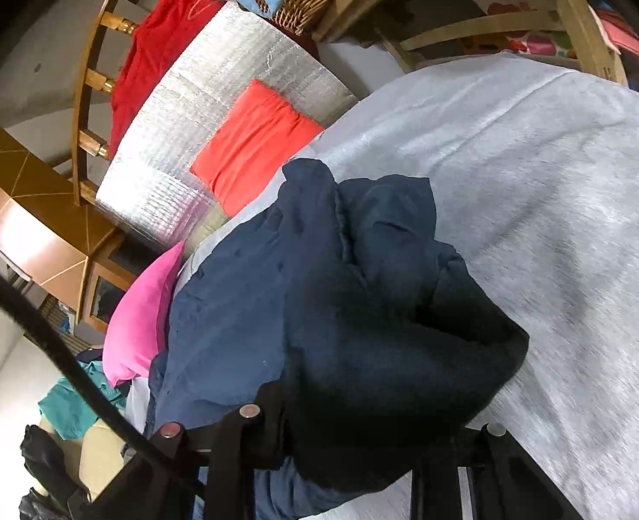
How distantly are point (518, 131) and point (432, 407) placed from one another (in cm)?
22.8

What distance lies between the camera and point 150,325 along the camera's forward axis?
55.6cm

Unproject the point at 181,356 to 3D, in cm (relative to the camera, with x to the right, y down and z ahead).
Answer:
(-14.7, 9.7, 24.0)

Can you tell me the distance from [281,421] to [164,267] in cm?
71.8

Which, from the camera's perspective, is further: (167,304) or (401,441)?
(167,304)

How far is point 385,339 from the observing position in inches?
3.70

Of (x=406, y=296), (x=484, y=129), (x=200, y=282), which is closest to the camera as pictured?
(x=406, y=296)

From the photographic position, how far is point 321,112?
2.861 ft

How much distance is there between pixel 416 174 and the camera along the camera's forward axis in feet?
0.773

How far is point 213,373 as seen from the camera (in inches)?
6.92

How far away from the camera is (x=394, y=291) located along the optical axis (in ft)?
0.384

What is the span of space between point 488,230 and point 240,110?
88.5cm

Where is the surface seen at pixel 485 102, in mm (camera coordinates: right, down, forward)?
(179, -184, 216)

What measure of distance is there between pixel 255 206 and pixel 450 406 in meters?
0.592

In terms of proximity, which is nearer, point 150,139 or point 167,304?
point 167,304

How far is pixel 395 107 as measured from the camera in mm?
374

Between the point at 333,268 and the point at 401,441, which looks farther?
the point at 333,268

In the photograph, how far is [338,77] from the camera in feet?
2.730

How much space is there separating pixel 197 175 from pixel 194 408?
0.898 m

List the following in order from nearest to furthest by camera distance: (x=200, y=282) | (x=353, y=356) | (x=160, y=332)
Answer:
(x=353, y=356), (x=200, y=282), (x=160, y=332)

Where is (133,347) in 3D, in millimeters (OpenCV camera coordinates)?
(-467, 199, 515)

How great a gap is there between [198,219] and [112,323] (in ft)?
1.851

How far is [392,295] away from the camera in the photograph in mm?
116
